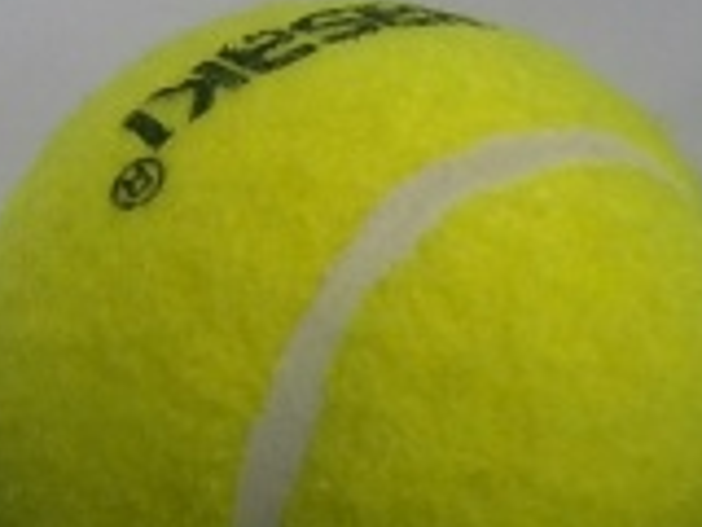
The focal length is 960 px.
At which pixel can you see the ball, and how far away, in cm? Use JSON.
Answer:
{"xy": [361, 401], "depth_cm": 5.9}

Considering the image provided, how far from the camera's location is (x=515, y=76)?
71 millimetres

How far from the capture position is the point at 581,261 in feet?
0.209

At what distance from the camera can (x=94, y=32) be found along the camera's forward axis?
0.207 metres

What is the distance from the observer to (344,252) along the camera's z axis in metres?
0.060

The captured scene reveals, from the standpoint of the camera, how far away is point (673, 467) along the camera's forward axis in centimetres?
6.6

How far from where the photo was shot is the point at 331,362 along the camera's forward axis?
0.059 m

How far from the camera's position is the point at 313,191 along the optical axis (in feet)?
0.201

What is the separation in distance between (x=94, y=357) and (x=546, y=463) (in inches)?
1.17

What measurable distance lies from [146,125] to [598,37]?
0.221m

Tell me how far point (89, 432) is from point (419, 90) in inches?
1.26

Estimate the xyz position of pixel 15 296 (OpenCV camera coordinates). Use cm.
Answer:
(-2.4, 0.2, 6.6)

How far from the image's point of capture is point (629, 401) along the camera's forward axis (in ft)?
0.210

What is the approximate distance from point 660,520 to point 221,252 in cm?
3.4

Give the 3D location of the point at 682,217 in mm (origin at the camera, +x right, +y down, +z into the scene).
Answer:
(23, -3, 72)
